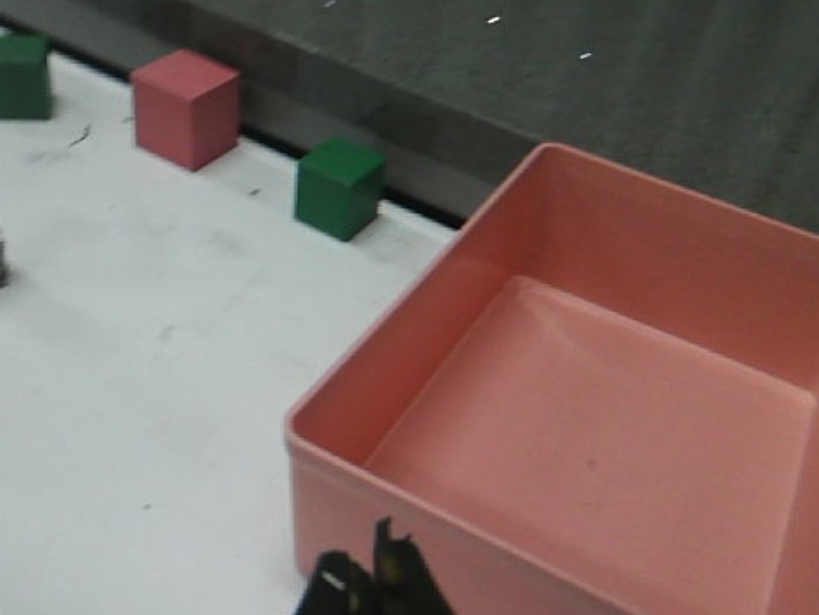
For the green cube near column 338, row 188 to get to the pink bin near column 625, row 410, it must be dragged across the image to the right.
the on-screen vertical direction for getting the pink cube near column 184, row 93 to the pink bin near column 625, row 410 is down
Horizontal move in the image needed to bring the pink bin near column 625, row 410 to the pink cube near column 184, row 93: left.
For the pink bin near column 625, row 410 versus the green cube near column 338, row 188 in the camera frame, the vertical direction is down.
